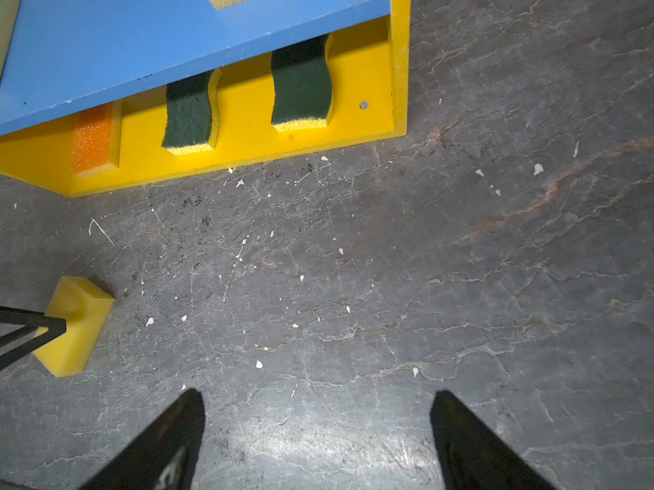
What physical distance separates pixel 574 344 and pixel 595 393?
0.03 metres

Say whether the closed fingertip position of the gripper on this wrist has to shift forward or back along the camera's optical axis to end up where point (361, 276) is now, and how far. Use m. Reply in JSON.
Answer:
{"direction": "forward", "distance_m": 0.187}

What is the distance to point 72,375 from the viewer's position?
13.96 inches

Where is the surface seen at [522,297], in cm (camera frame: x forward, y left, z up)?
(24.2, -16.7, -4.3)

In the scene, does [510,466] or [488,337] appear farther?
[488,337]

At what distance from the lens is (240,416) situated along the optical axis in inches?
11.20

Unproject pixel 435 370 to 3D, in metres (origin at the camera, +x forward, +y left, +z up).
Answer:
(0.247, -0.096, -0.105)

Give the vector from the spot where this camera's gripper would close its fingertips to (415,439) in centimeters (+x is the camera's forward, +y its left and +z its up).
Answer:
(14.6, -8.1, -10.7)

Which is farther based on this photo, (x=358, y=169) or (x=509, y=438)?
(x=358, y=169)

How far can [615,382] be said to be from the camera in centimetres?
21.5

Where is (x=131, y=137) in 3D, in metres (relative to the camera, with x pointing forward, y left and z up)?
(0.396, 0.289, 0.149)

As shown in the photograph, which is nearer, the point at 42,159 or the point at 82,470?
the point at 82,470

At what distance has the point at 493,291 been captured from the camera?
9.77 inches

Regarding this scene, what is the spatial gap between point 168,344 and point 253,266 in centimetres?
13.7

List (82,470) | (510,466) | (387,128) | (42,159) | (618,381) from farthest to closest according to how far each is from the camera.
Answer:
(42,159) > (82,470) > (387,128) > (618,381) > (510,466)

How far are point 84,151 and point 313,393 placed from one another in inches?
17.60

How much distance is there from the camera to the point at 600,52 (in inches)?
10.42

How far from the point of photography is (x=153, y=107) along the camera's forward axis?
39.6 centimetres

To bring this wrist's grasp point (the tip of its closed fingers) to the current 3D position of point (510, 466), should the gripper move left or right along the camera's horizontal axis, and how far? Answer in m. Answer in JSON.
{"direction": "right", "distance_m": 0.047}

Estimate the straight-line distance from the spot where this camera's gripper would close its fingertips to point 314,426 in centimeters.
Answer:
20.4

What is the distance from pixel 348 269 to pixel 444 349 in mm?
111

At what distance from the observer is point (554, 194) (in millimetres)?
251

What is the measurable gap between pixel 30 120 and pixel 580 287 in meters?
0.51

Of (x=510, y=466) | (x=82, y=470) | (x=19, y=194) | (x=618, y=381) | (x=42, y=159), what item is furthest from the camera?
(x=19, y=194)

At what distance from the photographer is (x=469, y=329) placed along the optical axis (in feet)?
0.81

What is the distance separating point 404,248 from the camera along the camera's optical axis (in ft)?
0.91
